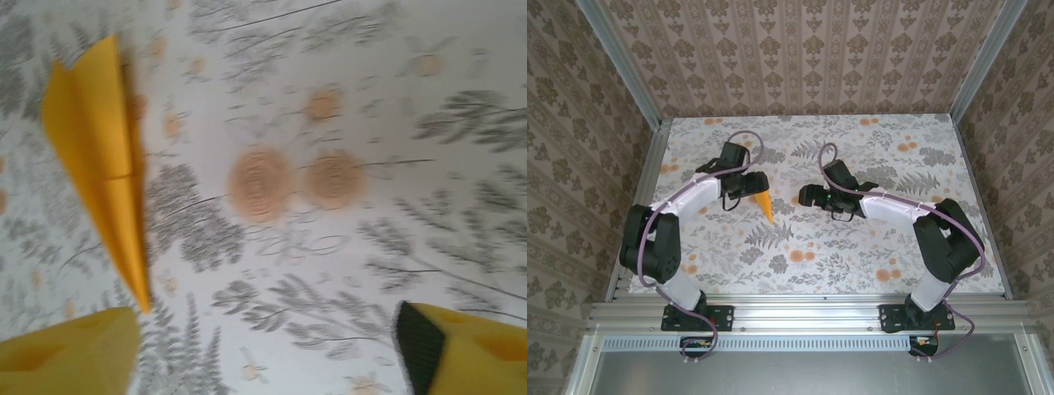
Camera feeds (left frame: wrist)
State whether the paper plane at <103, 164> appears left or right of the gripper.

left

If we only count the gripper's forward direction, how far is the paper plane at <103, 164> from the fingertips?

14.6cm

